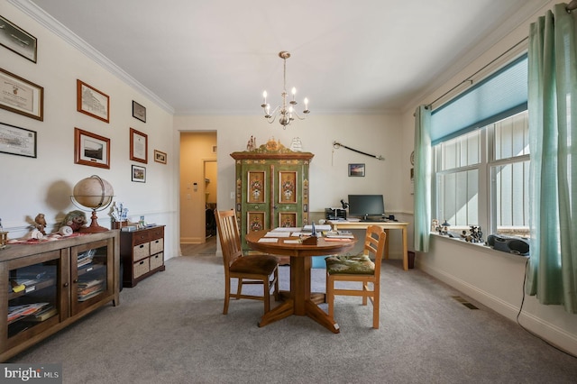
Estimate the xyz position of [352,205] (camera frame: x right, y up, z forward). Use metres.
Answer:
(1.17, -0.24, 4.31)

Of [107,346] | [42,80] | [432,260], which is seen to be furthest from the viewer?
[432,260]

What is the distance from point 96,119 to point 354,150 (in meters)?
3.97

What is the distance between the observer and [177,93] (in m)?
3.84

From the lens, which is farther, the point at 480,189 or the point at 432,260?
the point at 432,260

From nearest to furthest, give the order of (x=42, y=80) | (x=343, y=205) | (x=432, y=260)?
(x=42, y=80)
(x=432, y=260)
(x=343, y=205)

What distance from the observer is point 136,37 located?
248 cm

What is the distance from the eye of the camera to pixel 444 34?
94.8 inches

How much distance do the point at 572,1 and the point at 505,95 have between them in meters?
0.94

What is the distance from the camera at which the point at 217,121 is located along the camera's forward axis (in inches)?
182

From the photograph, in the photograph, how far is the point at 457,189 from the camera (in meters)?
3.27

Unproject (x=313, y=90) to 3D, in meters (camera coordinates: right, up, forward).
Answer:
(0.38, 1.57, 3.67)

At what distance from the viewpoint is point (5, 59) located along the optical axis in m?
1.96

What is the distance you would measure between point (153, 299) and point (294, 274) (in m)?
1.66

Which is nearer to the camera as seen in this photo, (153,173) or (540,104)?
(540,104)

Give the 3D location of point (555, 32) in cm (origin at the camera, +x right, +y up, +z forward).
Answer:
(189, 112, 167)

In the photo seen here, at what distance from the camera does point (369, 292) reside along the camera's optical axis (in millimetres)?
2010

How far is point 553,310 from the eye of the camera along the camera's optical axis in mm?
1818

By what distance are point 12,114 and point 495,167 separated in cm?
472

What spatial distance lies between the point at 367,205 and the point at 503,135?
2.12 metres

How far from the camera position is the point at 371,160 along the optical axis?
4555mm

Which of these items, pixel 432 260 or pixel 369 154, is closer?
pixel 432 260

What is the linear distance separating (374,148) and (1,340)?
16.2 feet
